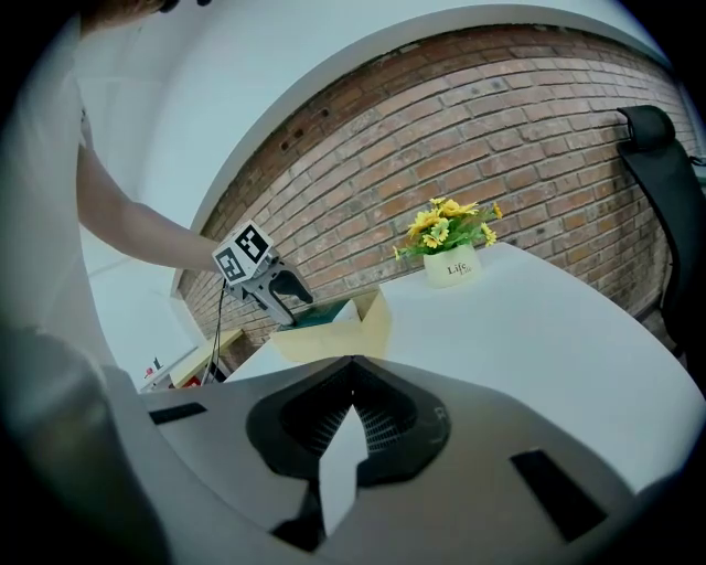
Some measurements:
For this image, is the surface at (253, 262) less than 140 mm away from the camera?
A: Yes
B: No
B: No
When you look at this photo, can you tell me which of the two, the surface at (340, 151) or the surface at (292, 273), is positioned farther away from the camera that took it?
A: the surface at (292, 273)
B: the surface at (340, 151)
B: the surface at (340, 151)
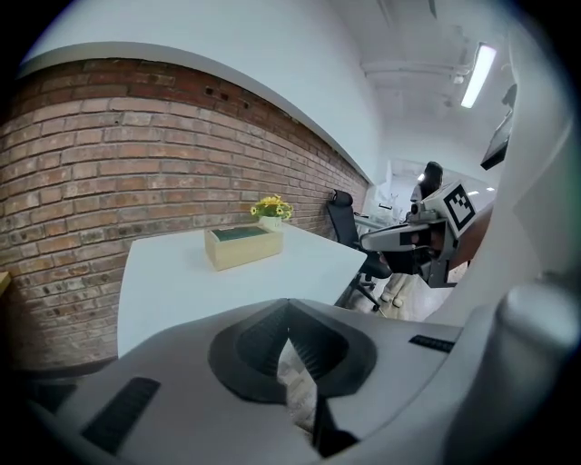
For this image, is the surface at (349, 208) less than 2000 mm away from the camera?
A: Yes
B: No
A: Yes
When you look at this photo, can you tell me which of the two, the surface at (374, 161) or the surface at (253, 116), is positioned farther away from the camera that took it?
A: the surface at (374, 161)
B: the surface at (253, 116)
A: the surface at (374, 161)
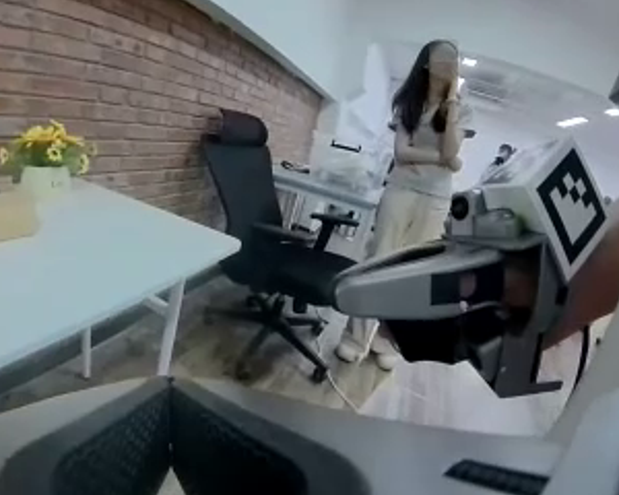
For this image, is the surface at (122, 147) less than 500 mm away from the camera?
A: Yes
B: No
B: No
When you look at this photo, can you tell me which of the two, the surface at (457, 242) or the surface at (393, 285), is positioned farther away from the camera that took it?
A: the surface at (393, 285)
B: the surface at (457, 242)
B: the surface at (457, 242)
